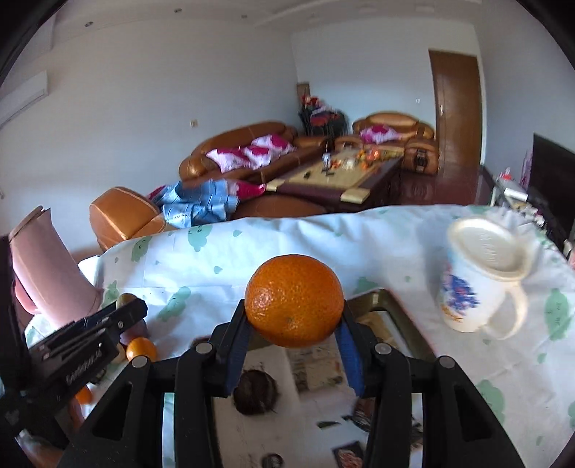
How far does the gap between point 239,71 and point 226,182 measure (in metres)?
2.495

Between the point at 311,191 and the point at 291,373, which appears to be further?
the point at 311,191

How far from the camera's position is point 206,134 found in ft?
8.692

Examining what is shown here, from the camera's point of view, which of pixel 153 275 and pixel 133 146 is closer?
pixel 153 275

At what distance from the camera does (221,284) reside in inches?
11.81

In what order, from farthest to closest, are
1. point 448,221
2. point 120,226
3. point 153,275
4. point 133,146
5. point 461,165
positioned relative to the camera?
point 461,165
point 133,146
point 120,226
point 153,275
point 448,221

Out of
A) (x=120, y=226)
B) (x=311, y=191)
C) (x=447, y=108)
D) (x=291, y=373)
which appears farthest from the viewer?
(x=447, y=108)

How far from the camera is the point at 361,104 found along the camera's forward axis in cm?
344.5

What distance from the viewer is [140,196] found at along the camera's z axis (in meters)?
1.138

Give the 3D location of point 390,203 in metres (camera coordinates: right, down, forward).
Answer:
(0.901, -0.278, 1.810)

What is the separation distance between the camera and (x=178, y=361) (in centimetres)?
6.1

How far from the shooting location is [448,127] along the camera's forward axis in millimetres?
2784

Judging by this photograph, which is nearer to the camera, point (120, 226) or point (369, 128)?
point (120, 226)

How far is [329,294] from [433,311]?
0.199m

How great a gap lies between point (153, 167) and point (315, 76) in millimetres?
3424

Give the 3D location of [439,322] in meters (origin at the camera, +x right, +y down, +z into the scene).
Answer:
(0.171, 0.097, 0.194)

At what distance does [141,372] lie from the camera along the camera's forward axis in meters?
0.053

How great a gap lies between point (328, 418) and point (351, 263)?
0.180 m

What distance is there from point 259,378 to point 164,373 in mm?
125

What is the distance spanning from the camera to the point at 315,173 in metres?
1.726

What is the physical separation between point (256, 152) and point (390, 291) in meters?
2.603

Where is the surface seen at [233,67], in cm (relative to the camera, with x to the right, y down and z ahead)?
(-82.7, -255.0, 263.5)

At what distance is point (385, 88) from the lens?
3.040m
